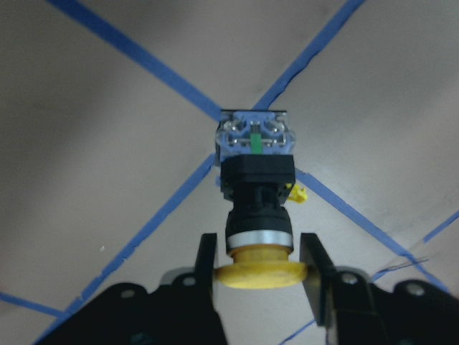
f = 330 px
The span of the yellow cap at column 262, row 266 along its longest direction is 32mm.
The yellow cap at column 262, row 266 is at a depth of 130mm.
